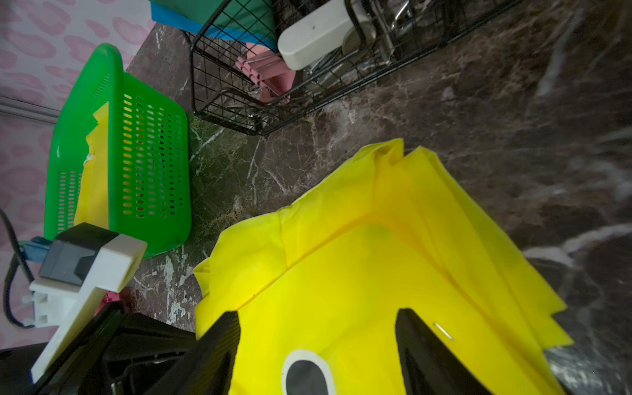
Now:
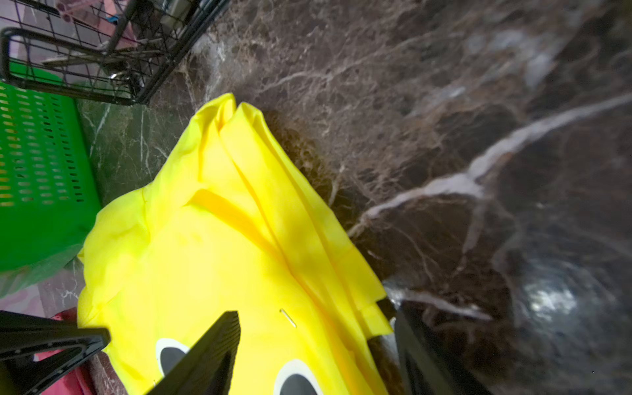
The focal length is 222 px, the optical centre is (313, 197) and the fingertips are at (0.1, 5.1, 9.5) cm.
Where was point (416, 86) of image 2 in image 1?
[525, 180]
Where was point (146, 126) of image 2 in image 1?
[260, 152]
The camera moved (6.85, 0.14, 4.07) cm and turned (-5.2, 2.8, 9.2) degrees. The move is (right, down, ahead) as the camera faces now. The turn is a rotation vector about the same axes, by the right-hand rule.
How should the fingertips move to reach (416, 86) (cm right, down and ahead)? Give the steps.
Same point in image 1: (525, 180)
Lens distortion: small
With the camera's turn undone = (525, 180) rotated by (5.2, -2.8, -9.2) degrees = (502, 129)
Shift in x = 502 - 416 = 86 px
Pixels from centre = 502 - 313 = 189 px
Depth = (focal length * move right - pixels from centre * move ahead) / shift = (222 * 6.85 - 189 * 4.07) / 86 = (1520.7 - 769.23) / 86 = 751.47 / 86 = 8.7 cm
Right of the camera ≈ 4.1 cm
Down from the camera ≈ -4.1 cm
From the fingertips = (right, down, depth) - fingertips = (4.1, -4.1, 8.7) - (0.1, 5.1, 9.5) = (4.0, -9.2, -0.8) cm
Between the fingers? no
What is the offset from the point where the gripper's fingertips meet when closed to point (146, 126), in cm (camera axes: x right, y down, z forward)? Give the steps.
Same point in image 1: (260, 152)
Lens distortion: small
With the camera's turn undone = (260, 152) rotated by (5.2, -2.8, -9.2) degrees = (239, 140)
Shift in x = 239 - 146 = 93 px
Pixels from centre = 239 - 313 = -74 px
Depth = (focal length * move right - pixels from centre * move ahead) / shift = (222 * 6.85 - (-74) * 4.07) / 93 = (1520.7 - (-301.18)) / 93 = 1821.88 / 93 = 19.6 cm
Right of the camera ≈ -14.8 cm
Down from the camera ≈ -5.9 cm
From the fingertips = (right, down, depth) - fingertips = (-14.8, -5.9, 19.6) - (0.1, 5.1, 9.5) = (-14.9, -11.0, 10.1) cm
Between the fingers? no
